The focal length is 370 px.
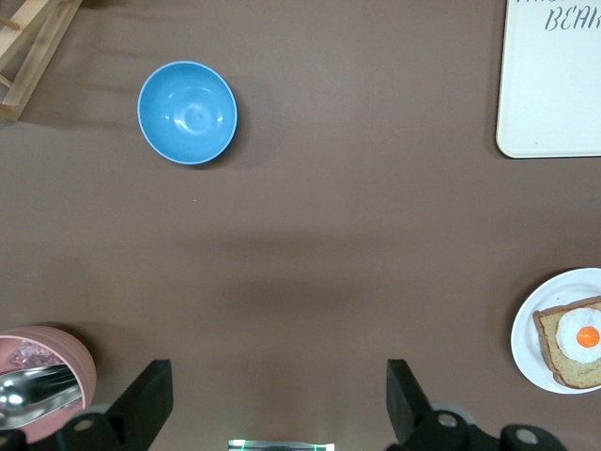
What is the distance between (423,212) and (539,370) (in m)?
0.337

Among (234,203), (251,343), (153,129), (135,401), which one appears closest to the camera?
(135,401)

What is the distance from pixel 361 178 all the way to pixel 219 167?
0.219 m

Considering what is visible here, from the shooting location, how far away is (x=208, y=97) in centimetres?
52.6

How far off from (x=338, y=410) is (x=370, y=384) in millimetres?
75

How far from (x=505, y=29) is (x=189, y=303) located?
2.100 ft

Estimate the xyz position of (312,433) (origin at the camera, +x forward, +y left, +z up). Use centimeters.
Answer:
(65.7, -1.6, -37.1)

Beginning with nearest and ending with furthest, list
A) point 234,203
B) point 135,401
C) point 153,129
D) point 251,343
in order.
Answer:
point 135,401, point 153,129, point 234,203, point 251,343

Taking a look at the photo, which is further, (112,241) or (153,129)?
(112,241)

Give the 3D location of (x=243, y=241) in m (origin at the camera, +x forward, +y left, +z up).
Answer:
(0.582, 0.095, -0.018)

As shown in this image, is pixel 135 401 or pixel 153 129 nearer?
pixel 135 401

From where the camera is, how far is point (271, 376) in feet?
2.074

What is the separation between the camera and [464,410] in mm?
651

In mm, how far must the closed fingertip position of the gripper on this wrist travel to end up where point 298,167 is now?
425

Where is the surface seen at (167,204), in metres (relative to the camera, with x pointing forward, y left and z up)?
(0.570, 0.213, 0.040)

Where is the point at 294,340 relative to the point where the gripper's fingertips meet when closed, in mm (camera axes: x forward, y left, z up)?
(454, 5, -126)

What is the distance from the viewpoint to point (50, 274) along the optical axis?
59.2 centimetres

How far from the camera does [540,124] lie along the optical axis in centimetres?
54.8

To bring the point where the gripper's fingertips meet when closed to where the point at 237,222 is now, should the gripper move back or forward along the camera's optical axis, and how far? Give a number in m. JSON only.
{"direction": "forward", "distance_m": 0.412}

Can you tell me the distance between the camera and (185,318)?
61.0 cm

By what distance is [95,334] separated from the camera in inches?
24.21

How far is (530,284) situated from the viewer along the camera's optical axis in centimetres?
60.1

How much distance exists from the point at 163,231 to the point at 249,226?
0.449 feet

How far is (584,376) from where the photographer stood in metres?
0.557

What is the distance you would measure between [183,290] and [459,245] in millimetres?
457

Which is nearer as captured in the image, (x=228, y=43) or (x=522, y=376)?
(x=228, y=43)

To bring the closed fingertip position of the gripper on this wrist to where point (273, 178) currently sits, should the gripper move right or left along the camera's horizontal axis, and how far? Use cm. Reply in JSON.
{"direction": "left", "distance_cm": 3.5}
